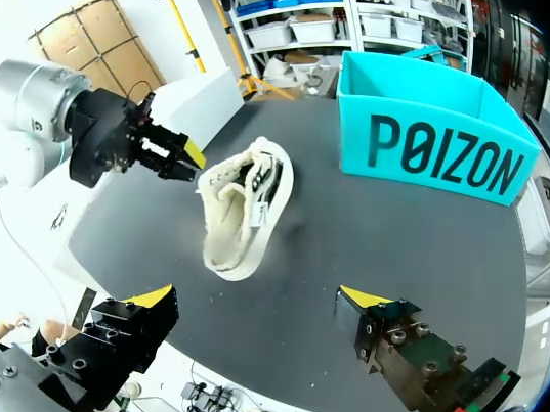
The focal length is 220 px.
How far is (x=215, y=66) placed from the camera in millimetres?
1902

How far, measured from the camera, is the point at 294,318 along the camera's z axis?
0.252 m

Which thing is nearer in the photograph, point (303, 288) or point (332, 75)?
point (303, 288)

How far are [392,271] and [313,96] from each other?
1651 mm

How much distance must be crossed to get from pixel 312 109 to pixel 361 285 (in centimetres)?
46.7

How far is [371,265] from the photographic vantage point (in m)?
0.271

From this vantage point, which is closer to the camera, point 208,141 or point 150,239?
point 150,239

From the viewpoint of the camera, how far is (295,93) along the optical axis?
204.5 cm

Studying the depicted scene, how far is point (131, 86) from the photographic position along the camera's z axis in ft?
3.753

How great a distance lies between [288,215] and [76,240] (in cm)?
67.1

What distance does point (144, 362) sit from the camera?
57 millimetres

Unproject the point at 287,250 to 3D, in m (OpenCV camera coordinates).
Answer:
(0.019, 0.066, 0.314)

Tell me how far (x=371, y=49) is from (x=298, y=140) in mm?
2837

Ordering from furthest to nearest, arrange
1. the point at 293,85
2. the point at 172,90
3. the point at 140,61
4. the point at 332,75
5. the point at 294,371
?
the point at 293,85 > the point at 332,75 > the point at 140,61 > the point at 172,90 > the point at 294,371

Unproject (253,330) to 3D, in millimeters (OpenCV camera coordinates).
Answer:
(-26, 165, 251)

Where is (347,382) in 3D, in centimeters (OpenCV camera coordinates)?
(9.3, 20.9, 18.3)

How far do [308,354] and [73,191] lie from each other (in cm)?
159.2

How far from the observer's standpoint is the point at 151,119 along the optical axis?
20.7cm

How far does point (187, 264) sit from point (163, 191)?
23.0 cm

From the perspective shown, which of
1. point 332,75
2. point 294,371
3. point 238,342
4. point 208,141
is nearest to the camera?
point 294,371

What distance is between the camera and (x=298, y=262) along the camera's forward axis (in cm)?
30.0

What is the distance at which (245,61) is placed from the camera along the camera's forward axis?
2060 millimetres

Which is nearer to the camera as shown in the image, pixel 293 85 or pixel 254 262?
pixel 254 262
